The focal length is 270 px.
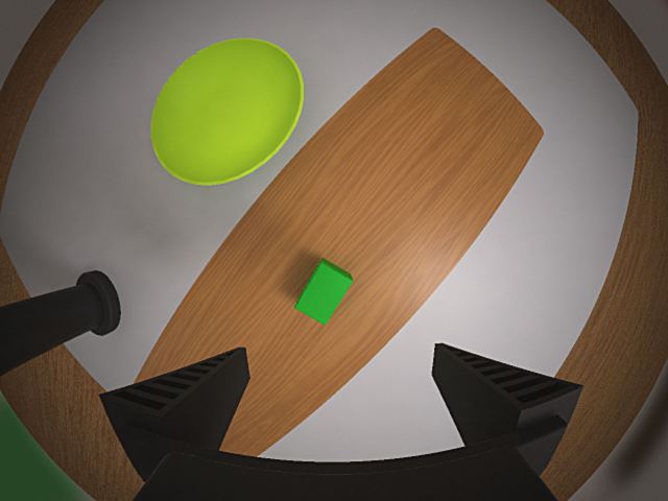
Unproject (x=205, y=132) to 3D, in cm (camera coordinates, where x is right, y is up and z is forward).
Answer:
(-14.2, 13.1, 25.0)

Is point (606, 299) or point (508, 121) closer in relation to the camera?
point (508, 121)

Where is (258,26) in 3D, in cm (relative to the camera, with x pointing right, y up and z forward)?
(-9.5, 28.2, 24.2)

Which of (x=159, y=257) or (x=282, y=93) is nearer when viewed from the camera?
(x=282, y=93)

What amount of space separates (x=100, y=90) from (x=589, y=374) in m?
2.640

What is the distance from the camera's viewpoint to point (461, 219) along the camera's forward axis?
26.4cm

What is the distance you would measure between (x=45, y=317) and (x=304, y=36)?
1.403 feet

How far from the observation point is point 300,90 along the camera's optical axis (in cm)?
21.8

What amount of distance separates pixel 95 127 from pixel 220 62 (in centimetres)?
22.4

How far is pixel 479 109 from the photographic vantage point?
0.254 meters

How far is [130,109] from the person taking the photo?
24.8 centimetres

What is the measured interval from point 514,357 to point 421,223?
22.9 cm

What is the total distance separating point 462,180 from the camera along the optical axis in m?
0.261

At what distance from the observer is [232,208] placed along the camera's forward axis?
0.261 metres

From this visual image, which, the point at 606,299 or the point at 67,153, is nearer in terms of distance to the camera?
the point at 67,153

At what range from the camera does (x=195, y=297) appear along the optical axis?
0.880 ft

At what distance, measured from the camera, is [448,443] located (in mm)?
290
